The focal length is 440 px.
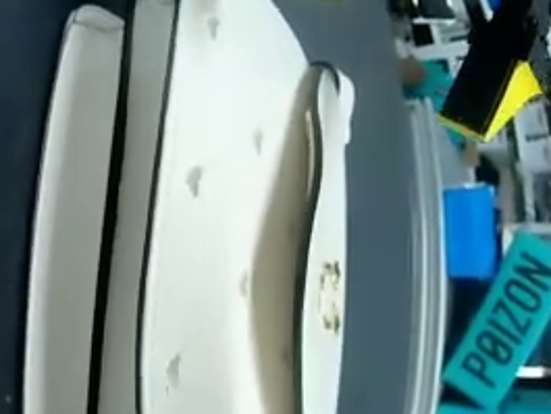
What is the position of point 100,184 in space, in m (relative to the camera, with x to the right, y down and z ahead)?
(-0.059, -0.009, 0.143)

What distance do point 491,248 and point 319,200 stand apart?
2.684 ft

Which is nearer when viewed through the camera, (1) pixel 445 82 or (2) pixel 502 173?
(1) pixel 445 82

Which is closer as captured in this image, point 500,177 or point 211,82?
point 211,82

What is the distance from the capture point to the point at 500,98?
0.140 metres

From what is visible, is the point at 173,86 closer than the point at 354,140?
Yes

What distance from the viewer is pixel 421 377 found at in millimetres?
864

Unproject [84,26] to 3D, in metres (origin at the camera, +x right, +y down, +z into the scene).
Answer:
(-0.065, -0.071, 0.144)

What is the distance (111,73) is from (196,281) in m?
0.092

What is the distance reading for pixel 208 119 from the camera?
0.381ft

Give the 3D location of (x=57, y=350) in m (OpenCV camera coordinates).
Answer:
(-0.066, 0.043, 0.118)

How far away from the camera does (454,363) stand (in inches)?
33.14

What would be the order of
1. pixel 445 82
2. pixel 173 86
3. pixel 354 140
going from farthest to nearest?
pixel 445 82 → pixel 354 140 → pixel 173 86

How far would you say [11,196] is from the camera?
4.49 inches

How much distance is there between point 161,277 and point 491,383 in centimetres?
91.2

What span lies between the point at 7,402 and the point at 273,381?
0.084 metres

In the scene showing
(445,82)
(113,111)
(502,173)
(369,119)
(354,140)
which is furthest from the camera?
(502,173)

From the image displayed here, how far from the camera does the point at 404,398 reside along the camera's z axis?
1.722ft

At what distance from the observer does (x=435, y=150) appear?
0.924 m

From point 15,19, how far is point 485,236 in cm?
90.7

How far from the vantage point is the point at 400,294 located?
1.624 feet

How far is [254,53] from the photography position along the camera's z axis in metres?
0.141
